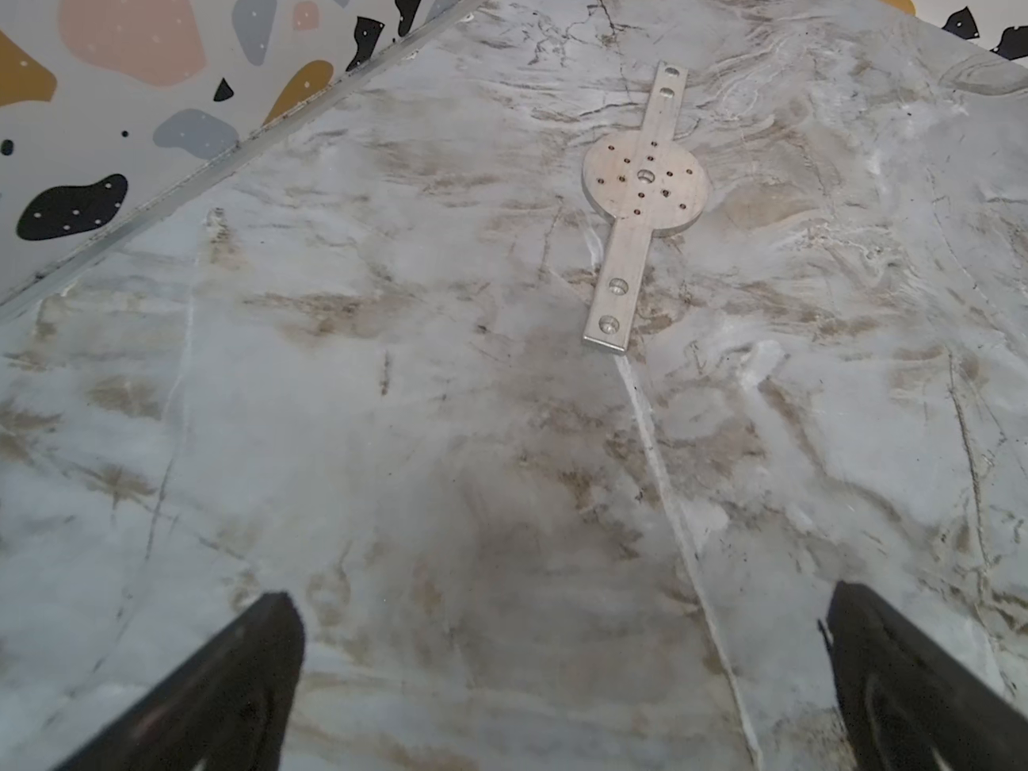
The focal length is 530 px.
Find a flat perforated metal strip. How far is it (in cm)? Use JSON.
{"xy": [643, 191], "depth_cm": 27.4}
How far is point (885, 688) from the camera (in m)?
0.08
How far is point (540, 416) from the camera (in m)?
0.21
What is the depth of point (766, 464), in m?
0.21
